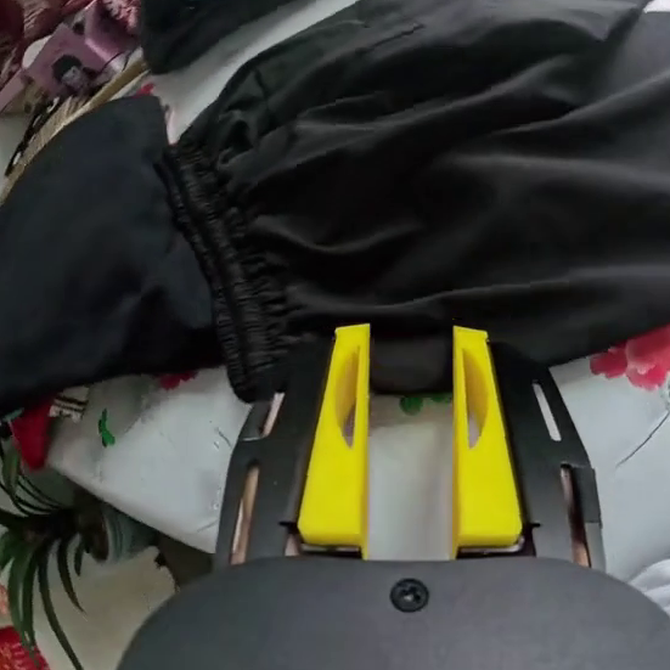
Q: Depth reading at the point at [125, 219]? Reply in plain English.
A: I'd say 202 mm.
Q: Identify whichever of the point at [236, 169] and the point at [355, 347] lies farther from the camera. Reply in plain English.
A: It's the point at [236, 169].
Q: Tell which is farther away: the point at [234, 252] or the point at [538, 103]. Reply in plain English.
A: The point at [234, 252] is the more distant one.
